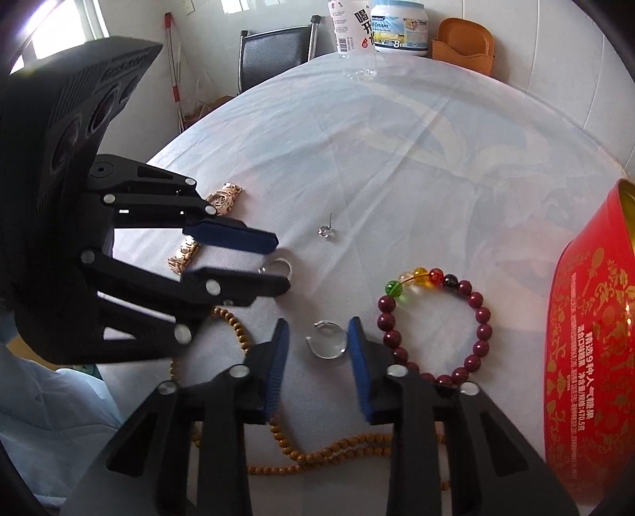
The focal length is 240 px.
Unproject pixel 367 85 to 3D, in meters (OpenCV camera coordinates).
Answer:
(0.075, -0.281, 0.302)

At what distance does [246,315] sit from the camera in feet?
0.458

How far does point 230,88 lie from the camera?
0.917 m

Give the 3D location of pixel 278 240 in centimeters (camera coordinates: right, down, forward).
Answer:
(-2.8, -1.6, 16.5)

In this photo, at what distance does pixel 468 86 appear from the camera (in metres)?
0.299

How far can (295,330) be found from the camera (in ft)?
0.432

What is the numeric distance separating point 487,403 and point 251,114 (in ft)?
1.234

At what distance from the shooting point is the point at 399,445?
0.154 feet

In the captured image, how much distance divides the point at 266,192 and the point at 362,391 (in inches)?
6.57

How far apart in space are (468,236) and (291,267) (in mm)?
124

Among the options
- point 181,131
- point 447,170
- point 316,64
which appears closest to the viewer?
point 447,170

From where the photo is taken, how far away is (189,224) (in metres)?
0.119

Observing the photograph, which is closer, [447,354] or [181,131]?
[447,354]

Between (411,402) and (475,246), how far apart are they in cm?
12.6

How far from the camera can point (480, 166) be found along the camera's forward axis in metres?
0.183

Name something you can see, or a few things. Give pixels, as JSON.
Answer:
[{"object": "black chair", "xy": [273, 52]}, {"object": "red bead bracelet", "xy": [482, 316]}, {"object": "open-ended silver ring", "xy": [325, 342]}, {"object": "wooden bead necklace", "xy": [337, 450]}]

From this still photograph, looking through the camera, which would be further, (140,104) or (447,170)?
(140,104)

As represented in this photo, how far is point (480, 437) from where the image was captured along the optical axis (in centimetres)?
4.3
